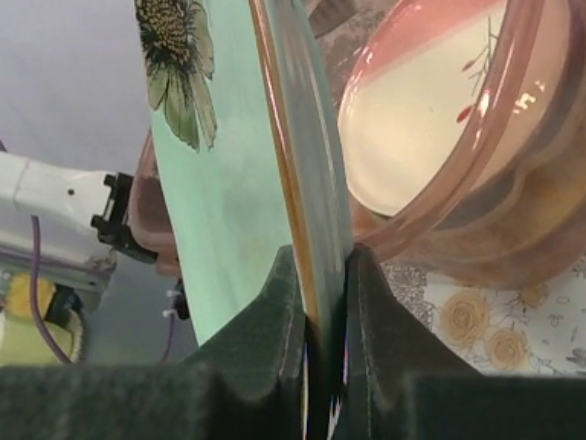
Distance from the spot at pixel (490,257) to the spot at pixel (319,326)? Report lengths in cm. They're about 31 centimeters apart.
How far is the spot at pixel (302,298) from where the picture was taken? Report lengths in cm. 11 centimeters or so.
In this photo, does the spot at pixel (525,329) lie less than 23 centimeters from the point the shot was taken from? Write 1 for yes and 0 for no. 0
